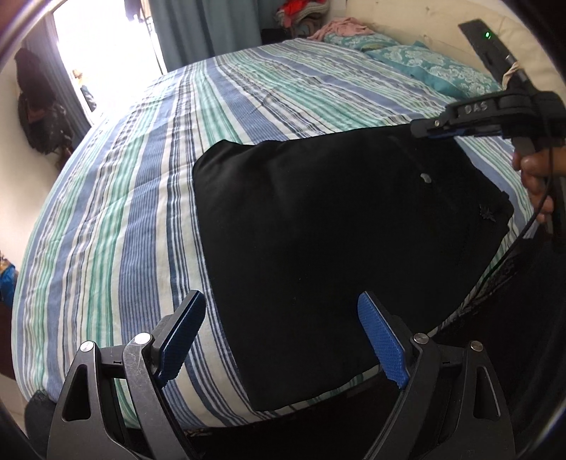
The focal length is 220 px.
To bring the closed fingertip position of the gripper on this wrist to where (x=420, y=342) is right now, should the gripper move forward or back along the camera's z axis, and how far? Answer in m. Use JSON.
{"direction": "back", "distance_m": 0.067}

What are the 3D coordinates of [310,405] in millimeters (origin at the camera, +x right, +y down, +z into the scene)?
(24, 139, 137)

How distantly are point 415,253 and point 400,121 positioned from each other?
32.0 centimetres

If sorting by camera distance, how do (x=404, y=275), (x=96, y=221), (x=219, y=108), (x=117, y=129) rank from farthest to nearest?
(x=117, y=129), (x=219, y=108), (x=96, y=221), (x=404, y=275)

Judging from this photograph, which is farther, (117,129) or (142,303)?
(117,129)

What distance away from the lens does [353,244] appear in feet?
0.538

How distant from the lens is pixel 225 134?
34.3cm

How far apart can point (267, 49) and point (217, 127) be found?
1.165 m

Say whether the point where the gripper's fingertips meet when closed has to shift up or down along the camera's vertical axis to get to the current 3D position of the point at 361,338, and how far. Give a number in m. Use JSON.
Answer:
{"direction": "down", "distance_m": 0.035}

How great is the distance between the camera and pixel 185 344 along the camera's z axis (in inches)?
3.18

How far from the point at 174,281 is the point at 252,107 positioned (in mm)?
397

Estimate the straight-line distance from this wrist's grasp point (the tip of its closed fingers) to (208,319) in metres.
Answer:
0.068

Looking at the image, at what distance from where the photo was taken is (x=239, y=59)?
0.908m

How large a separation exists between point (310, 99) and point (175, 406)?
55.6cm

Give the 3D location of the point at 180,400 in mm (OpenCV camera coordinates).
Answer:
(-79, 131, 121)

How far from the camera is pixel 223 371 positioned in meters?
0.132

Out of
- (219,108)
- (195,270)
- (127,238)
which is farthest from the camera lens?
(219,108)

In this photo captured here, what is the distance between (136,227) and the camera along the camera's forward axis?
230mm

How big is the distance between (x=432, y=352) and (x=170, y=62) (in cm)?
255.1

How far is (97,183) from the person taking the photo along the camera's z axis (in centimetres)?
34.1

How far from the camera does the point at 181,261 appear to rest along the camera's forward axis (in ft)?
0.620

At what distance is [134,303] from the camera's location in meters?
0.168

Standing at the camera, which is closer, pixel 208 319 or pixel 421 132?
pixel 208 319

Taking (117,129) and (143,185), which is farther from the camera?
(117,129)

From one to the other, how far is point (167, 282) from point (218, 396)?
0.108m

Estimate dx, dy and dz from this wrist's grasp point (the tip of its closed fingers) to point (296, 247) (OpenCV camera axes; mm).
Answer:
(12, -25, 34)

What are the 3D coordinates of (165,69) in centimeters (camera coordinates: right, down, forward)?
(-120.0, -170.8, 154.9)
